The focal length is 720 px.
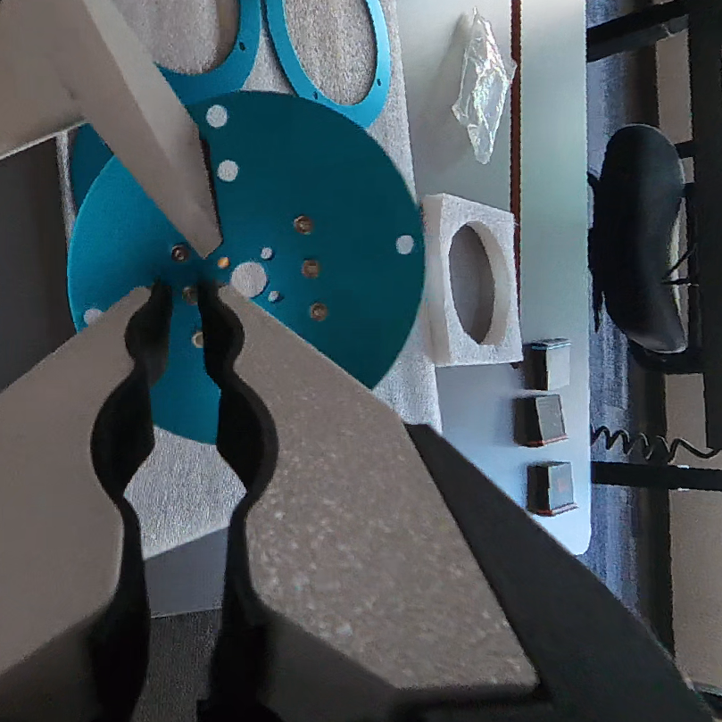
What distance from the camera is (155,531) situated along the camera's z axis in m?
0.293

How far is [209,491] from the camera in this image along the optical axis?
32.2 cm

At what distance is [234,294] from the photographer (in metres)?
0.123

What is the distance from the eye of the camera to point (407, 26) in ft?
1.632

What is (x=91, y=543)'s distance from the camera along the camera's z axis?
7.4cm

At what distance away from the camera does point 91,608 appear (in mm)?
67

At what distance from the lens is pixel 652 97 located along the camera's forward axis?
3.590 metres

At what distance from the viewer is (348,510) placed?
0.278 ft

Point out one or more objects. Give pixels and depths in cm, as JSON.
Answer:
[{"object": "teal disc", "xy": [322, 234], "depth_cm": 15.7}]
